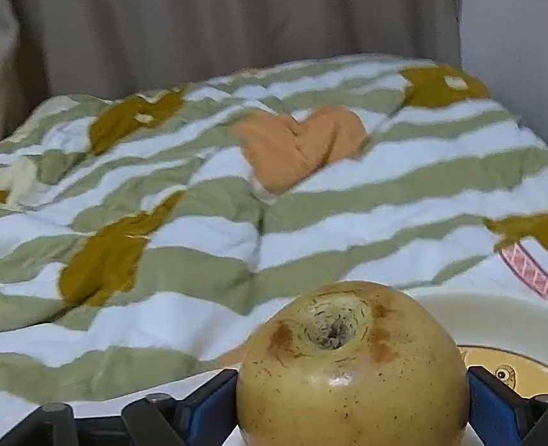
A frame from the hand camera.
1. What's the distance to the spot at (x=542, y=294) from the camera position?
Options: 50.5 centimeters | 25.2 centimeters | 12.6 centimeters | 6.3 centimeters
25.2 centimeters
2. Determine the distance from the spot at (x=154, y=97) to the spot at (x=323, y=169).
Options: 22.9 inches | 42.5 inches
22.9 inches
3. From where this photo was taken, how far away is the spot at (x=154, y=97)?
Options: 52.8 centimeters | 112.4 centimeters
112.4 centimeters
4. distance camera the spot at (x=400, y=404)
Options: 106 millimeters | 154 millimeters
106 millimeters
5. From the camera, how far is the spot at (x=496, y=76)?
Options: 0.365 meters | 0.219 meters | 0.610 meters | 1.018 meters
1.018 meters
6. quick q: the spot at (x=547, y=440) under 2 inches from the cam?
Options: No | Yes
No
